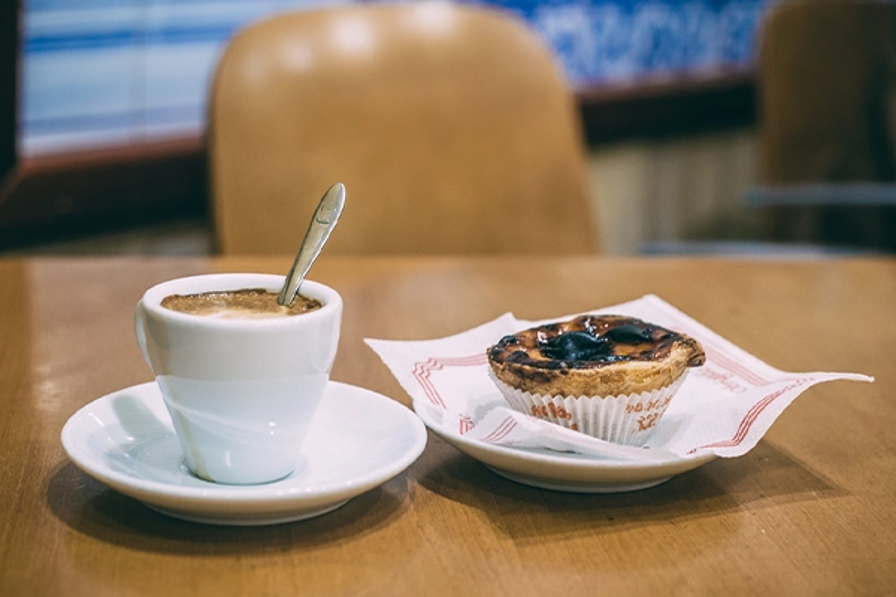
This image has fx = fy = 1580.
Q: Please tell me how long the flaky pastry crust seen at (593,357) is. No need to be exact.
A: 0.07 m
Q: Distance of the white espresso cup seen at (239,376) from the lens? No need to be exact.
A: 0.49 m
Q: The caramelized pastry top seen at (590,344), length end to end? No need to be exact.
A: 0.07 m
Q: Planning a pinch grasp: is the white espresso cup seen at (239,376) narrower than the 0.03 m finger gap?
A: No
